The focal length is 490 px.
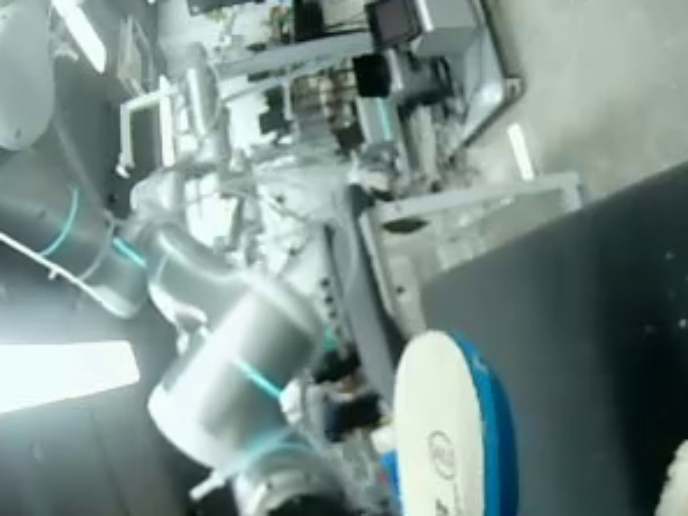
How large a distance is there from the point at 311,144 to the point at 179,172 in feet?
8.318

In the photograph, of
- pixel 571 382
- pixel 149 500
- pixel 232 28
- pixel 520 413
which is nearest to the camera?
pixel 571 382

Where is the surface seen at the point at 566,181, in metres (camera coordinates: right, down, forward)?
(0.673, -0.259, 1.410)

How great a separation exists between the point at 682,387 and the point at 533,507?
12.94 inches

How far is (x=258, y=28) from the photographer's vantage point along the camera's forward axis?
166.86 inches

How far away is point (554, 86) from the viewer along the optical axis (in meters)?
1.422

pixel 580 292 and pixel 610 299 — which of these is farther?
pixel 580 292

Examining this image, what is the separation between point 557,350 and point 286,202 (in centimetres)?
493.3

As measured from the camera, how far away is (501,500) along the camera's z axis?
0.283 feet

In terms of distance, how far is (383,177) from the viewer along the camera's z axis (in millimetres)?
3639

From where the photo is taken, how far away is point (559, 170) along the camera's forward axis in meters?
1.504

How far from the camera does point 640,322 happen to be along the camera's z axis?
0.729ft

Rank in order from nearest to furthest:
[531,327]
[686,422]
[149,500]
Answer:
[686,422] < [531,327] < [149,500]

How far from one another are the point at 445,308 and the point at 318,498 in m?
0.337

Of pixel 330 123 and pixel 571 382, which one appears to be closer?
pixel 571 382

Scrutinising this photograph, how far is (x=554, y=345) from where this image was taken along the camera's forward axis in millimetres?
329

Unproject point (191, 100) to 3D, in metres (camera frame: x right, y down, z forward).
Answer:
(-0.597, -0.594, 1.716)

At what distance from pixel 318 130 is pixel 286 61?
6.394 ft

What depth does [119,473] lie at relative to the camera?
11.663 feet

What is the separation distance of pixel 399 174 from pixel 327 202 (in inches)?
76.01

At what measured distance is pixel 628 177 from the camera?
1.157 m

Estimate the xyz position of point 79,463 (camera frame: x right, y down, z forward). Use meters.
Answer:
(-2.080, 1.337, 3.053)
